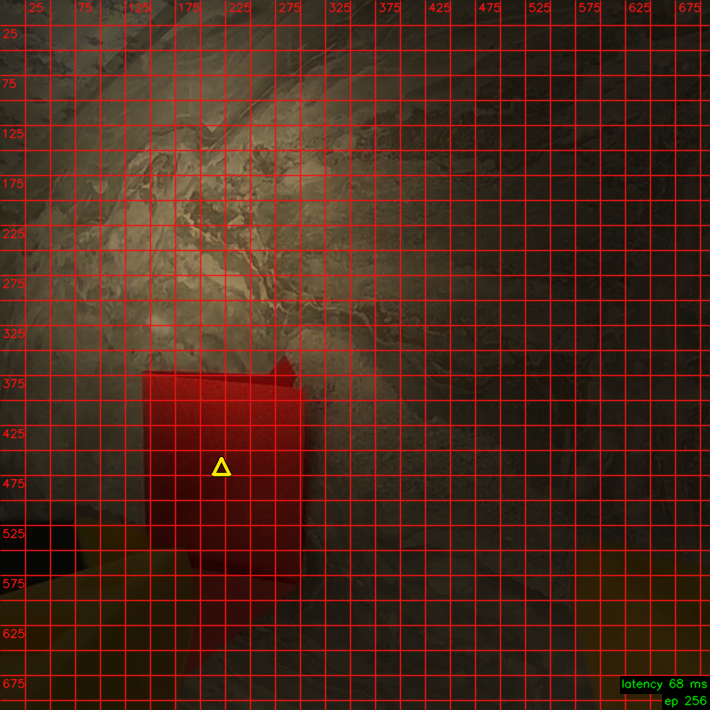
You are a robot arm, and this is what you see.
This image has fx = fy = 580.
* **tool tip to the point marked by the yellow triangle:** 8.3 in
